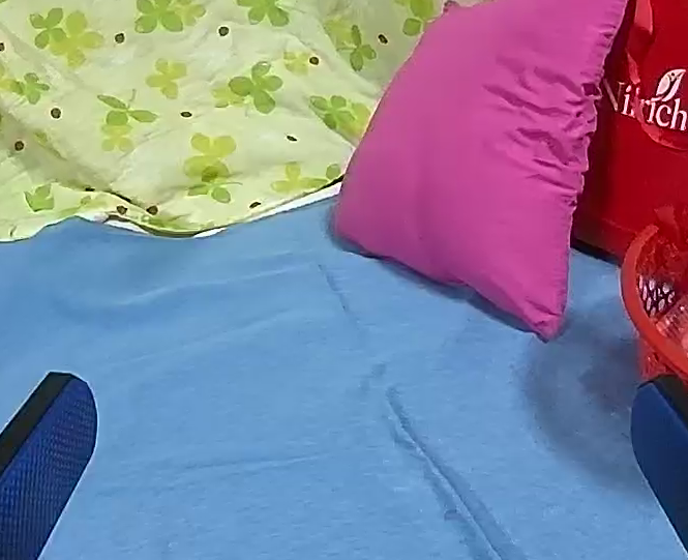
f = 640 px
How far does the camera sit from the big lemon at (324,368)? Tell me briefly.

The camera can't see the big lemon from here.

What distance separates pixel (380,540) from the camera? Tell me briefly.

About 44.9 centimeters.

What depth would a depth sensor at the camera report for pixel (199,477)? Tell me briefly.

I'd estimate 53.8 centimeters.

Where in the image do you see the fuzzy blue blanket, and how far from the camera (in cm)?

(320,481), 51.1 centimeters

